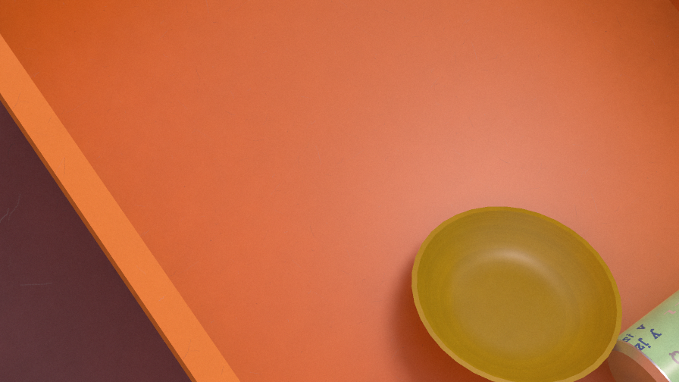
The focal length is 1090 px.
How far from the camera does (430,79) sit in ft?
2.240

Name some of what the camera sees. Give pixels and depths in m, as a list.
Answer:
- bowl (516, 296): 0.638 m

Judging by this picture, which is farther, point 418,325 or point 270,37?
point 270,37

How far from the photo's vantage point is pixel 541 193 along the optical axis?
66.8 centimetres

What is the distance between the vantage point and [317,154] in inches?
26.16

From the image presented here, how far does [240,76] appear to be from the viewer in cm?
67.5

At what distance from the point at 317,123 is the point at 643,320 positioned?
0.224 m

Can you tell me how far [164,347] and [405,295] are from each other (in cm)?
14.3

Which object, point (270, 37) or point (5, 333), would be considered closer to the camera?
point (5, 333)

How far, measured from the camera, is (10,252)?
638mm

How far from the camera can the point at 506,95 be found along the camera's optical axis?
0.684m

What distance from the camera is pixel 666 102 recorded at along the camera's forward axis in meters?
0.690

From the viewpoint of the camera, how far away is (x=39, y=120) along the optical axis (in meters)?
0.433

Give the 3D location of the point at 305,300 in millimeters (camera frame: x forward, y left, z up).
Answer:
(640, 20, -64)

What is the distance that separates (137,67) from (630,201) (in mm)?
313

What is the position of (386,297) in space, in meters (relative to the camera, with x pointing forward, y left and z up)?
(0.644, -0.027, -0.063)

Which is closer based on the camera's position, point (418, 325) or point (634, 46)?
point (418, 325)

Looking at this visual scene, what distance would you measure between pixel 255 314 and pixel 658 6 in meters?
0.327
